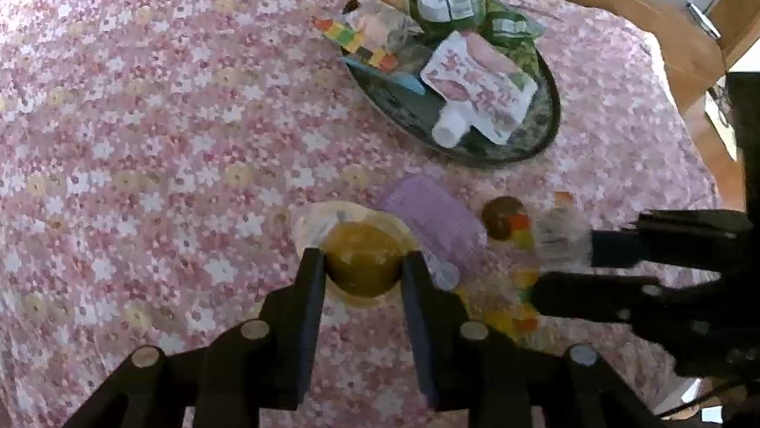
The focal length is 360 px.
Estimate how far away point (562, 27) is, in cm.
31.6
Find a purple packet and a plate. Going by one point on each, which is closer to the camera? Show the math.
Purple packet: at (441, 224), depth: about 17.4 cm
Plate: at (412, 111), depth: about 21.3 cm
Compare the depths: 17.4 < 21.3
Answer: purple packet
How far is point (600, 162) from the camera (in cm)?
25.0
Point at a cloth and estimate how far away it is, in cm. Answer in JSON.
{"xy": [115, 140], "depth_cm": 16.9}
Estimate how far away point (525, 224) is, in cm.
13.4
